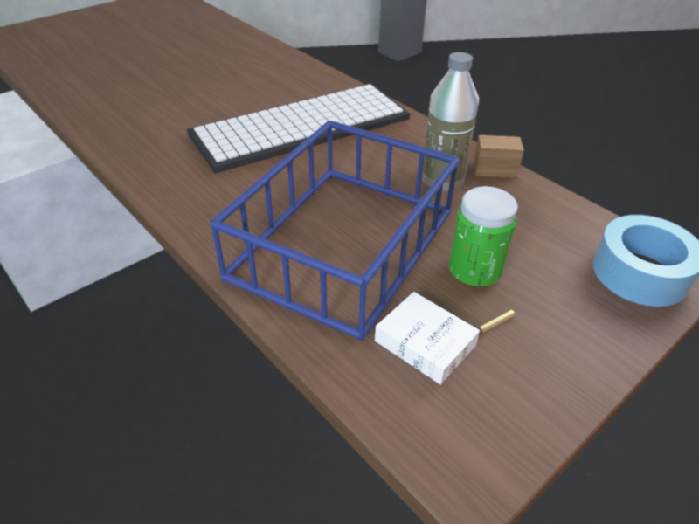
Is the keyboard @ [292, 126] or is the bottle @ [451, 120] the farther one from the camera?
the keyboard
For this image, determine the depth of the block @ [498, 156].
0.855 m
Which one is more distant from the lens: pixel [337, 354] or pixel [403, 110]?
pixel [403, 110]
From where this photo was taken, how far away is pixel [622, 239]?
0.731 m
